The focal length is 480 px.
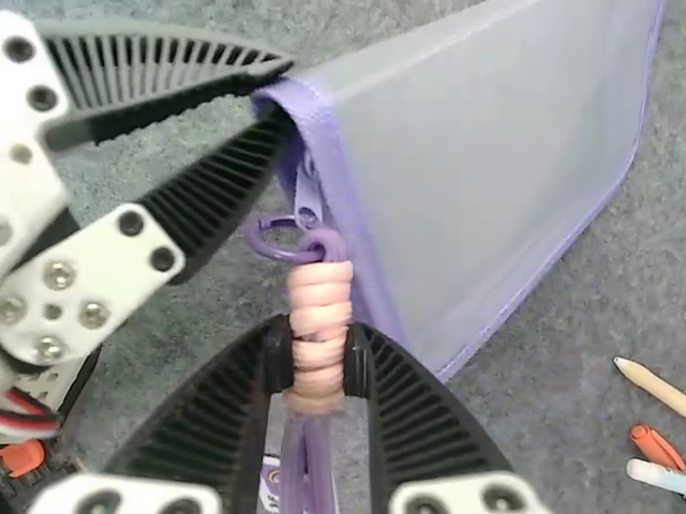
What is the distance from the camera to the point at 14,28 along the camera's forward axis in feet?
0.314

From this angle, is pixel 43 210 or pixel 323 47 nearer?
pixel 43 210

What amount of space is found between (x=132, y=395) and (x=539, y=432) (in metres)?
0.237

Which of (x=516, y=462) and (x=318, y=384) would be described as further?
(x=516, y=462)

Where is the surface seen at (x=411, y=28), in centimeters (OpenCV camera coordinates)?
(3.3, -13.0, 27.5)

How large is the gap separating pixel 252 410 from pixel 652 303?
27.9 centimetres

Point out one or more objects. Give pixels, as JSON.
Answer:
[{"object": "translucent purple pouch", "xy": [482, 161]}, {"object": "purple ring", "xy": [281, 239]}]

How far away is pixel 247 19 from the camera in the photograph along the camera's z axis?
0.266 metres

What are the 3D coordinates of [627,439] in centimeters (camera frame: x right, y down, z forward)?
(16.6, 11.0, 29.4)

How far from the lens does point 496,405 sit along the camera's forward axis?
28.6 cm

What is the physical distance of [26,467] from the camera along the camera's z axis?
267 millimetres

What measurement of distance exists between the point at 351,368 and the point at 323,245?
0.119 feet

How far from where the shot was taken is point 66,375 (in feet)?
0.853

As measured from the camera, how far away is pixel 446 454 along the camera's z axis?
0.280ft

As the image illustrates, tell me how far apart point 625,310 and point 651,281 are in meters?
0.024

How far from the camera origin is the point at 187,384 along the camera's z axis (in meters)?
0.101

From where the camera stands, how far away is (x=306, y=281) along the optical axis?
12.7 centimetres

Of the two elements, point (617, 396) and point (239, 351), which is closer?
point (239, 351)
